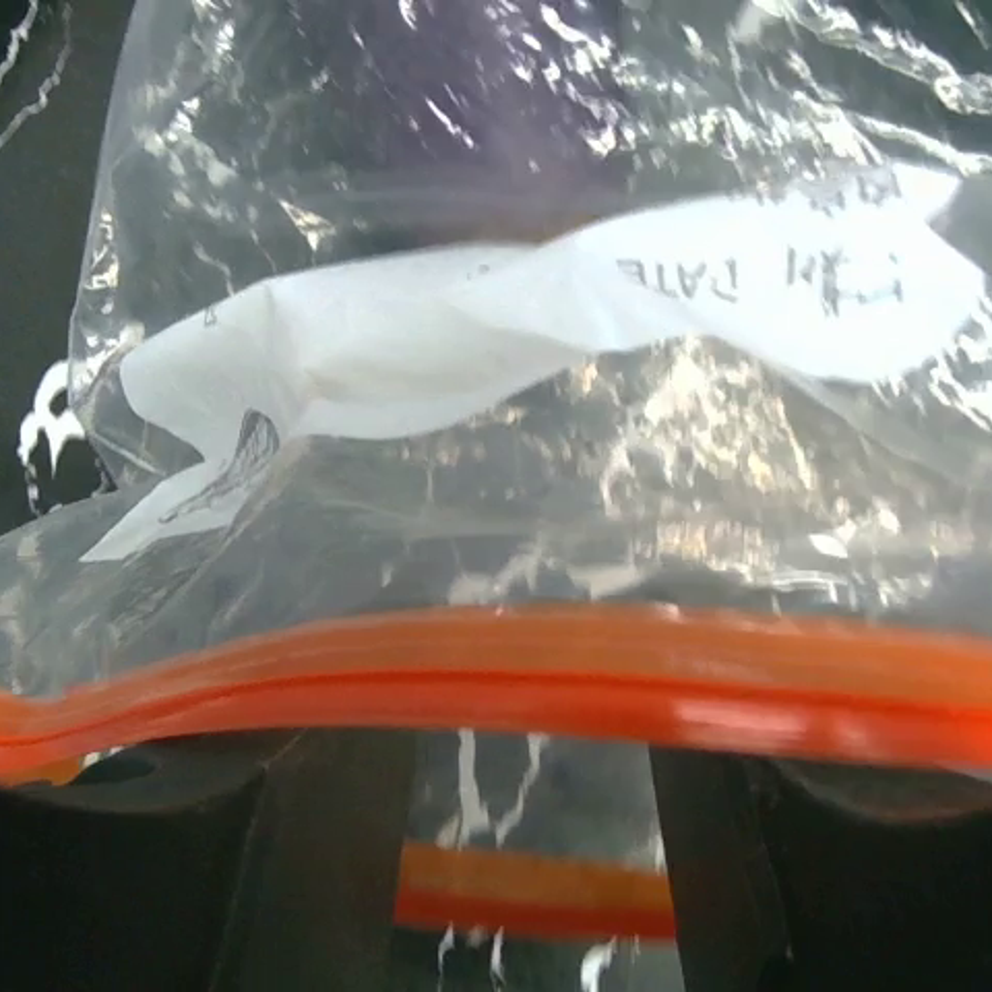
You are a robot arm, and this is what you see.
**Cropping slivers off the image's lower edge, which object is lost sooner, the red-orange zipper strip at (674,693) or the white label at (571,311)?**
the red-orange zipper strip

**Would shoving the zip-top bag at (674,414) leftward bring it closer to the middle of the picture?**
yes

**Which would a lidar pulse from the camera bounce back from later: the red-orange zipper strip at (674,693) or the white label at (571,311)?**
the white label

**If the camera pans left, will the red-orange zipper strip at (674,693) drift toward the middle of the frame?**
no

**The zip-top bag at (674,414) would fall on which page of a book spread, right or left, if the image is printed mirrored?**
left

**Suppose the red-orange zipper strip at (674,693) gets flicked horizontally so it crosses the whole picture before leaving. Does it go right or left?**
left

